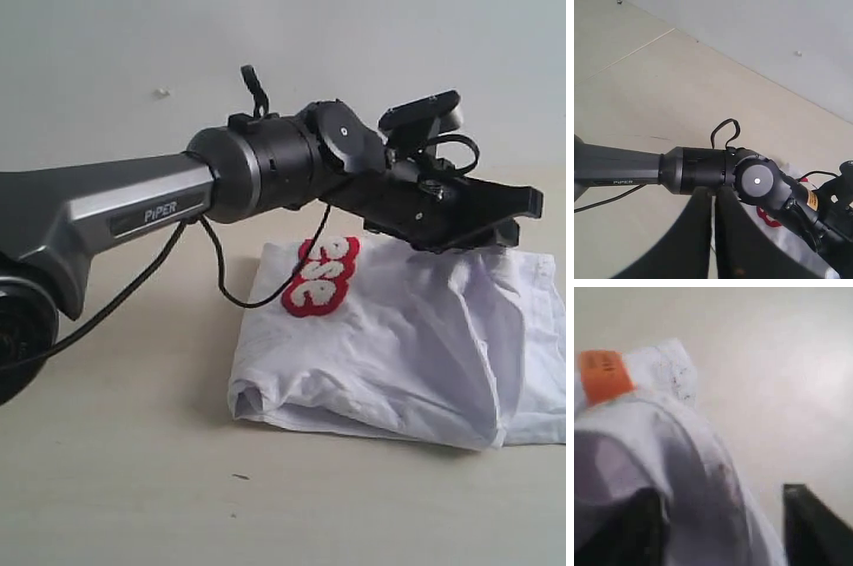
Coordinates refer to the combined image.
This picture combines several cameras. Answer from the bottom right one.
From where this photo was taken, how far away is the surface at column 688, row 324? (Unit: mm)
303 millimetres

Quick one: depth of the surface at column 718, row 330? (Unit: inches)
12.5 inches

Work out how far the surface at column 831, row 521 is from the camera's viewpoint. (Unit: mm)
94 millimetres

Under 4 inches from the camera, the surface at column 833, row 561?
yes

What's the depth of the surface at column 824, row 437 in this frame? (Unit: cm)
33.5 centimetres

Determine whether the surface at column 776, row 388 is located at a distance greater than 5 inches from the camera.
yes

